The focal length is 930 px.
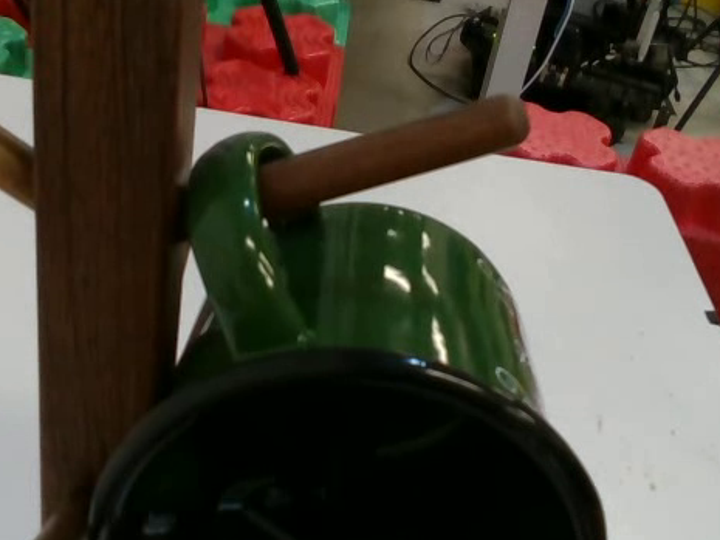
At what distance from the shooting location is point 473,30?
2.21 meters

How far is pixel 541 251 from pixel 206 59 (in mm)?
522

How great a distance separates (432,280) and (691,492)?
401 millimetres

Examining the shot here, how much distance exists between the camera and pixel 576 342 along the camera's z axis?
0.61m

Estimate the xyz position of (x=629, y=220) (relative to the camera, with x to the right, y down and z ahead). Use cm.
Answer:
(21.6, -4.0, 75.0)

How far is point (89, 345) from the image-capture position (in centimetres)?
17.3

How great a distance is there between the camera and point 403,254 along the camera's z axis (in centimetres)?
17.6

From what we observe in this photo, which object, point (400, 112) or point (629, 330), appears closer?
point (629, 330)

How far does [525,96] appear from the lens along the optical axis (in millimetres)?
2115

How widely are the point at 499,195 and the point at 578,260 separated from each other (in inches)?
3.73

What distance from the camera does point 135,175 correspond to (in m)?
0.15

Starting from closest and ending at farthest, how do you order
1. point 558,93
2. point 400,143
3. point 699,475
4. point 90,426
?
1. point 400,143
2. point 90,426
3. point 699,475
4. point 558,93

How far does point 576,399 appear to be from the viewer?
564mm

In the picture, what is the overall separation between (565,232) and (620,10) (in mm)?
1509

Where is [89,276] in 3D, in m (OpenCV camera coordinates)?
(-0.047, 0.001, 0.164)

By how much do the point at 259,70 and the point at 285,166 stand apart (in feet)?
2.84

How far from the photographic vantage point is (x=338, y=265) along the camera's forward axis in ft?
0.56

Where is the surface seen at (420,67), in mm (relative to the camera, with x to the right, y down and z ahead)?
(154, -518, 2382)

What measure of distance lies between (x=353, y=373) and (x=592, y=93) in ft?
6.63

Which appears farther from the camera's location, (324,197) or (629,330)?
(629,330)

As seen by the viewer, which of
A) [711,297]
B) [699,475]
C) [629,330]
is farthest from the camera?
[711,297]

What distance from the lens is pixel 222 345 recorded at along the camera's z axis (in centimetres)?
16.7

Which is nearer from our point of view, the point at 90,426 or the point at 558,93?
the point at 90,426
